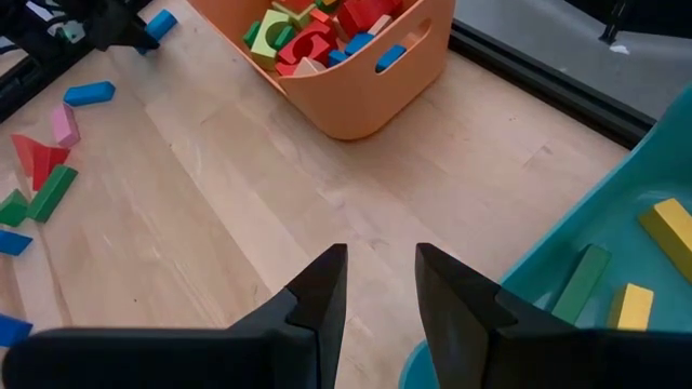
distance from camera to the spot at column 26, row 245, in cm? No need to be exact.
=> about 43 centimeters
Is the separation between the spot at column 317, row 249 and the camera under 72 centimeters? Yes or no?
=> yes
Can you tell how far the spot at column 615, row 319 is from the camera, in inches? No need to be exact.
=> about 9 inches
